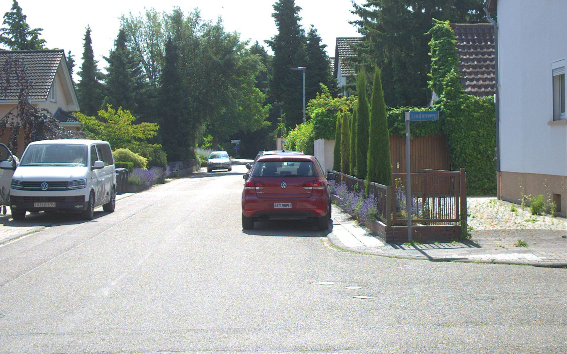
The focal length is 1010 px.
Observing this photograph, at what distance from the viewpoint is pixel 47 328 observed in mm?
9088

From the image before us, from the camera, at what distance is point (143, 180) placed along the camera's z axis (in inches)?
1573

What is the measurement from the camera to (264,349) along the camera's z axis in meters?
7.92

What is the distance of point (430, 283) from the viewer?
1177 cm

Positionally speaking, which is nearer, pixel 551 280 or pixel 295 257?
pixel 551 280

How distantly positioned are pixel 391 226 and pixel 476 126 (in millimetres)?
14683

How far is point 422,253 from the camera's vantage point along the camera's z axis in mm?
15272

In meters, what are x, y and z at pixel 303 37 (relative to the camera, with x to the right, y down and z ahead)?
(1.51, -9.49, 71.29)

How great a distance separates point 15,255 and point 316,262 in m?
5.23

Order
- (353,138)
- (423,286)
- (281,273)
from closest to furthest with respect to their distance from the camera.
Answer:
(423,286) < (281,273) < (353,138)

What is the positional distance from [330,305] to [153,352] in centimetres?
277

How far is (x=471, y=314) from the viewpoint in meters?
9.54

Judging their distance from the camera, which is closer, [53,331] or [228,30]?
[53,331]

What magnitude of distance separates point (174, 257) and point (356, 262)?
9.01 ft

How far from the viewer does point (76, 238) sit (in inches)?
750

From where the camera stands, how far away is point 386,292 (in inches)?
442

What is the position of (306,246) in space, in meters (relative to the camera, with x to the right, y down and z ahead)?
(0.41, 1.20, 16.61)

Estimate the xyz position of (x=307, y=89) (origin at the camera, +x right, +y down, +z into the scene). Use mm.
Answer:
(1765, -5677, 68592)

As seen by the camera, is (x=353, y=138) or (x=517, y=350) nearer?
(x=517, y=350)

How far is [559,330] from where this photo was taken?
862 cm

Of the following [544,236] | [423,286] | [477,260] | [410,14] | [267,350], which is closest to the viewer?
[267,350]

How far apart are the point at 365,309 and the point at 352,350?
7.10 ft

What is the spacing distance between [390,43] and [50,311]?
47.6 meters
